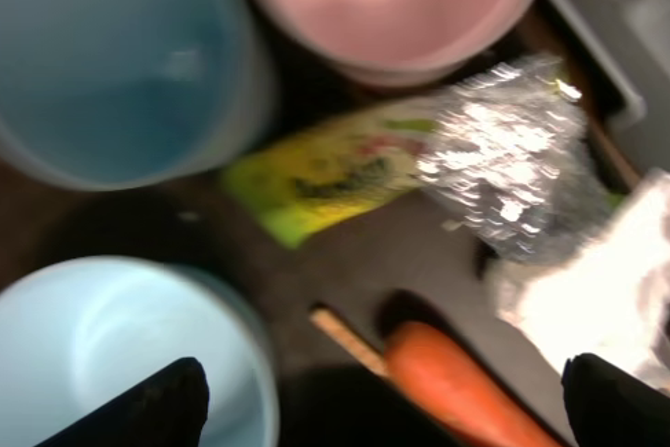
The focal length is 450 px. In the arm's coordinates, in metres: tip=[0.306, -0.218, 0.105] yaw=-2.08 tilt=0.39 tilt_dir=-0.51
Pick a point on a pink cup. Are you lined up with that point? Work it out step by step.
Pink cup: at (398, 26)
Where the gripper would land: (384, 278)
Gap right in the picture: about 0.004 m
Gap up in the picture: about 0.111 m
Picture right, in the arm's axes = (cos(yaw), sin(yaw)) = (cos(-2.08), sin(-2.08)) = (-0.487, -0.873)
Picture up, in the arm's axes = (-sin(yaw), cos(yaw)) = (0.873, -0.487)
Move = gap right * picture right + gap up * picture up = 0.004 * (-0.487, -0.873) + 0.111 * (0.873, -0.487) = (0.095, -0.058) m
New position = tip + move = (0.306, -0.218) + (0.095, -0.058) = (0.401, -0.276) m
Length of the move = sqrt(0.095^2 + (-0.058)^2) = 0.111 m
Lined up (within 0.02 m)? 0.111 >= 0.02, so no
